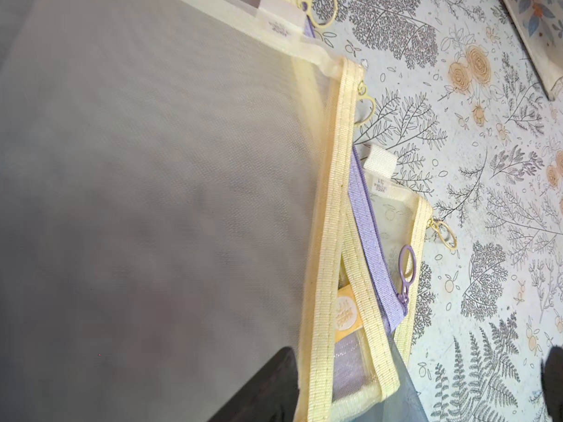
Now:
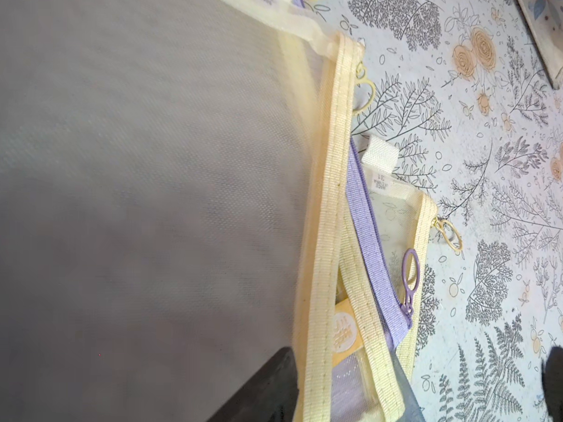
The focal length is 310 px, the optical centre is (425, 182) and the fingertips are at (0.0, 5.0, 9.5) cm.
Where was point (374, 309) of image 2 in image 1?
[372, 295]
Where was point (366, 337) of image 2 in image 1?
[365, 319]
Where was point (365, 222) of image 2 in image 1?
[365, 220]
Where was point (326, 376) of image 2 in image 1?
[329, 347]
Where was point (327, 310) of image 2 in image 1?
[331, 292]
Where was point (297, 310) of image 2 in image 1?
[306, 290]
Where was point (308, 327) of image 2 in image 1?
[315, 305]
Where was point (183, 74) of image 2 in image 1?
[211, 93]
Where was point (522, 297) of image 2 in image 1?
[518, 297]
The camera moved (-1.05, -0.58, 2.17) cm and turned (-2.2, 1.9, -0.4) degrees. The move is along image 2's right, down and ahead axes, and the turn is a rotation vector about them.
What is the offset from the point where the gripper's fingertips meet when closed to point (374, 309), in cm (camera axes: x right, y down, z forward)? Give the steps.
Same point in image 1: (372, 295)
Lens distortion: small
With the camera's turn undone = (372, 295) rotated by (2.2, -1.9, 0.4) degrees = (361, 282)
Shift in y = 282 − 309 = -27 px
Pixels from centre = 282 − 182 = 100 px
Depth = (focal length × move down − pixels from centre × move ahead) ÷ shift = (310 × (-0.58) − 100 × 2.17) ÷ (-27) = (-179.8 − 217) ÷ (-27) = -396.8 ÷ (-27) = 14.7 cm
Right of the camera ≈ -2.4 cm
Down from the camera ≈ 5.6 cm
From the fingertips = (right, down, depth) − fingertips = (-2.4, 5.6, 14.7) − (0.0, 5.0, 9.5) = (-2.4, 0.6, 5.2) cm
Between the fingers? no
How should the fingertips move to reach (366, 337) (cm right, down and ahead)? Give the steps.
Same point in image 1: (365, 319)
Lens distortion: small
With the camera's turn undone = (365, 319) rotated by (2.2, -1.9, 0.4) degrees = (354, 305)
Shift in y = 305 − 337 = -32 px
Pixels from centre = 305 − 182 = 123 px
Depth = (focal length × move down − pixels from centre × move ahead) ÷ shift = (310 × (-0.58) − 123 × 2.17) ÷ (-32) = (-179.8 − 266.91) ÷ (-32) = -446.71 ÷ (-32) = 14.0 cm
Right of the camera ≈ -2.7 cm
Down from the camera ≈ 6.6 cm
From the fingertips = (right, down, depth) − fingertips = (-2.7, 6.6, 14.0) − (0.0, 5.0, 9.5) = (-2.7, 1.6, 4.5) cm
Between the fingers? no
